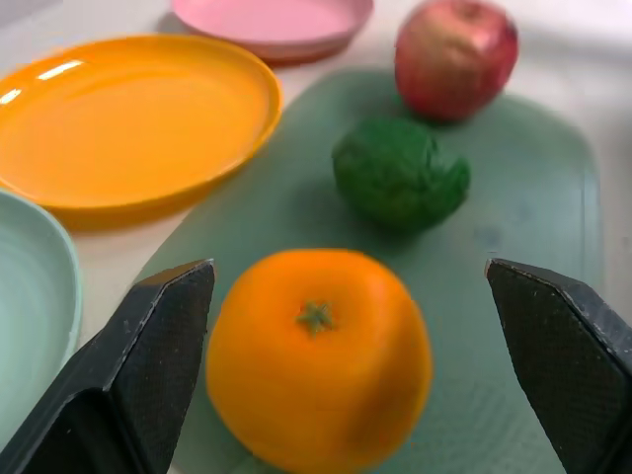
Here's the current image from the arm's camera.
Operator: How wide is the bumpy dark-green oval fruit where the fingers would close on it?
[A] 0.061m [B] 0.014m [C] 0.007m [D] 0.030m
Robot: [A]
